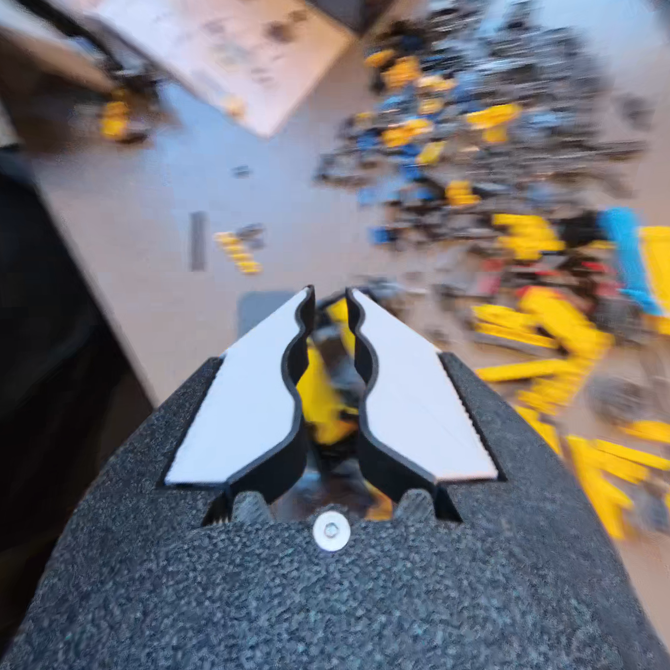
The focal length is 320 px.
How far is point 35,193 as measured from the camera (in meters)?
0.281

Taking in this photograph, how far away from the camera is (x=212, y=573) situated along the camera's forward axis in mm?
48

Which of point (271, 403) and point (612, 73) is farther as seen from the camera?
point (612, 73)

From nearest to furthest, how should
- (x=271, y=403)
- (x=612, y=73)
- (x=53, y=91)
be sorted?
(x=271, y=403), (x=53, y=91), (x=612, y=73)

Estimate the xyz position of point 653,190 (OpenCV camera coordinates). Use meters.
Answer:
(0.284, -0.129, 0.283)

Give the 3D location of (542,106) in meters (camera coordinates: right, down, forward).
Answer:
(0.182, -0.201, 0.275)

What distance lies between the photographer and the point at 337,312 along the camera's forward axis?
0.211 metres

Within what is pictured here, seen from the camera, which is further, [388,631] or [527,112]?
[527,112]

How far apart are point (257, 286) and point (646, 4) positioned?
1.541ft

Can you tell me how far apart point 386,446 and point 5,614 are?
0.570m

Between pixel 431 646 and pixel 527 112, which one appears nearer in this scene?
pixel 431 646

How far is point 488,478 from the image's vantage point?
65mm

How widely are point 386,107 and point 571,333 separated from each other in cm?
24.1

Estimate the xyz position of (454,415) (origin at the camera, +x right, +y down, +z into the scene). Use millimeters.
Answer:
(29, 19, 78)

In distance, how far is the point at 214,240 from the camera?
0.819 ft

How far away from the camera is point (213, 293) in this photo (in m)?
0.245

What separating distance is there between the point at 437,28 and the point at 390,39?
42 mm

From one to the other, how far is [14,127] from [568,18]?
49.8 centimetres

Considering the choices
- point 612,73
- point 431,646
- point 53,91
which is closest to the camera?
point 431,646

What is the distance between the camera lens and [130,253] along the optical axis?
0.244m

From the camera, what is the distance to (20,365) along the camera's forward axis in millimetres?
242

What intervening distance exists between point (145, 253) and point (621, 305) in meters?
0.376

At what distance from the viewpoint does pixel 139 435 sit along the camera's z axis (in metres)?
0.072
